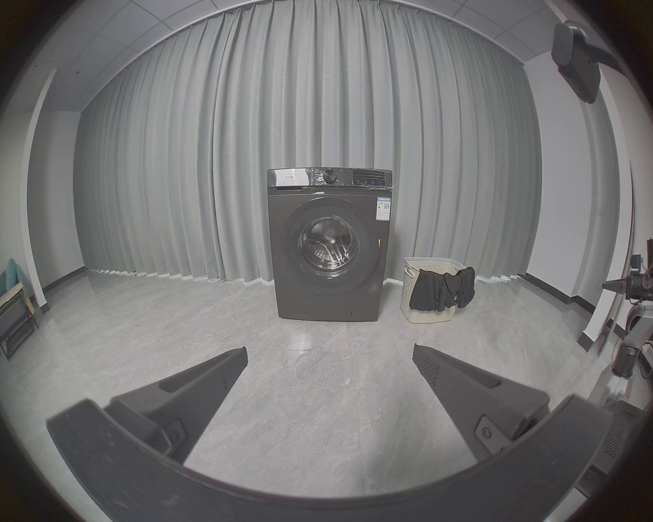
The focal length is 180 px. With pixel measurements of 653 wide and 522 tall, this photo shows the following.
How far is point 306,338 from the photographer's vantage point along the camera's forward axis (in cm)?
89.3

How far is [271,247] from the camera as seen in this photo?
88.4 cm

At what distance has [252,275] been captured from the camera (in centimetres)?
151.4

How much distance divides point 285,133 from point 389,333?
1515mm

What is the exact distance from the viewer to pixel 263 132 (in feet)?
3.68

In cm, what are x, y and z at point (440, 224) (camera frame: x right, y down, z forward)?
(100.7, -32.1, 138.0)

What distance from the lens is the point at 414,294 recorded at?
2.940 ft

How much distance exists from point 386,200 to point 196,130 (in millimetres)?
1605

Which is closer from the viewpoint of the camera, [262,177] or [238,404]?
[238,404]

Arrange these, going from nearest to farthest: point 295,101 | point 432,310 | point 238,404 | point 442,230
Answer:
point 238,404
point 432,310
point 295,101
point 442,230

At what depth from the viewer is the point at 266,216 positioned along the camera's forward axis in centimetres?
134.2

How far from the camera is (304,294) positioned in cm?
96.3

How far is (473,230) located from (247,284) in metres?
2.18

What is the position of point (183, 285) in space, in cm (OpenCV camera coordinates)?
(-134.5, 23.1, 138.7)

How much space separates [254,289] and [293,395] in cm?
98.5

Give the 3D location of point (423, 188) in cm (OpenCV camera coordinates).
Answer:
(80.8, -60.3, 129.6)

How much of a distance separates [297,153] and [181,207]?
1.11 meters

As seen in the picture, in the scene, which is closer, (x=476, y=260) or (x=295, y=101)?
(x=295, y=101)

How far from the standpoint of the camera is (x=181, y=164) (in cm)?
114.6

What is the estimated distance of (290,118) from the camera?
1094 millimetres

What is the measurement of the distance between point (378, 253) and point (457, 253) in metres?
1.14

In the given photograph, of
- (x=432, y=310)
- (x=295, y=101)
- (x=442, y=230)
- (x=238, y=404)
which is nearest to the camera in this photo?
(x=238, y=404)

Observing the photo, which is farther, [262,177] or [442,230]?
[442,230]
